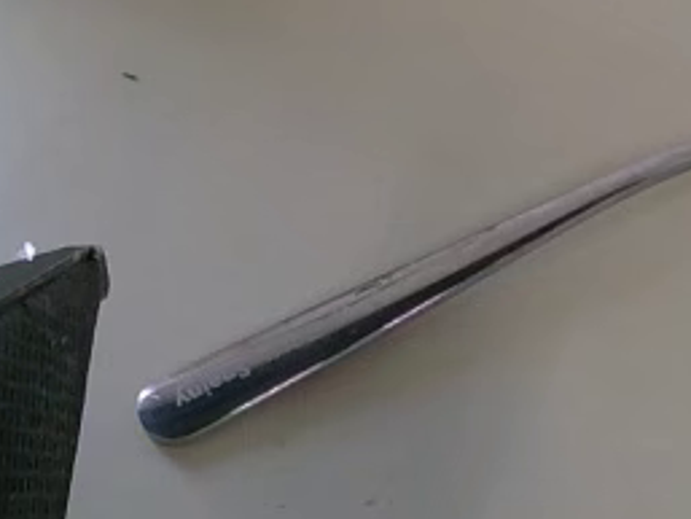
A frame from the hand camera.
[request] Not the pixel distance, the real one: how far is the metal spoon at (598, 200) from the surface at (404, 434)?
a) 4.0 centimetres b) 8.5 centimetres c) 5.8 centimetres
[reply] c
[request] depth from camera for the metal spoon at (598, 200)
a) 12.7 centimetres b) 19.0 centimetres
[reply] b
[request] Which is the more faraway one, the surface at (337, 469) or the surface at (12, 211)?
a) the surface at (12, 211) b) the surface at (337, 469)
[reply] a
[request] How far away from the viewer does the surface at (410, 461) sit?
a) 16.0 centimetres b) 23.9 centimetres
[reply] a
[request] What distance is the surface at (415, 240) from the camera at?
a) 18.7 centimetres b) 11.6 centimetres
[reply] a
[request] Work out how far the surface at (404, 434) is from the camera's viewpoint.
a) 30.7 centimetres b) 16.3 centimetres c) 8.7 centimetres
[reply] b
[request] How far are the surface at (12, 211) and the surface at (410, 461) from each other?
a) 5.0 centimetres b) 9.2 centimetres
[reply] b
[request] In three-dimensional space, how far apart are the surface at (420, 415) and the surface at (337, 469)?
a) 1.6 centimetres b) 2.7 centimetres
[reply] a
